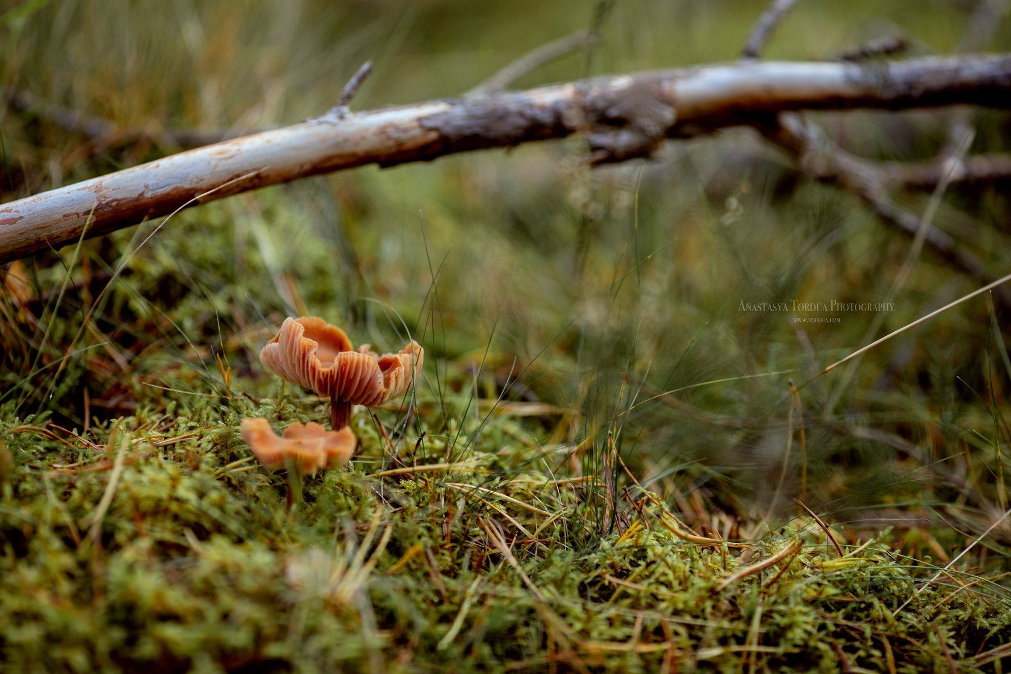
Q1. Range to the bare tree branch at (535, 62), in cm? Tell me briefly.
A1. Roughly 28.1 cm from the viewpoint.

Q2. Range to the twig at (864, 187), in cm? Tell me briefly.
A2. Roughly 31.1 cm from the viewpoint.

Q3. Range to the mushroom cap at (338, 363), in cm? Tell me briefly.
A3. Roughly 17.8 cm from the viewpoint.

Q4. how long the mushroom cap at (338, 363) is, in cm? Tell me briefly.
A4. Best guess, 4.0 cm.

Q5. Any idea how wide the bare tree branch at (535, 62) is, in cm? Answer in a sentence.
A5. It's about 0.7 cm across.

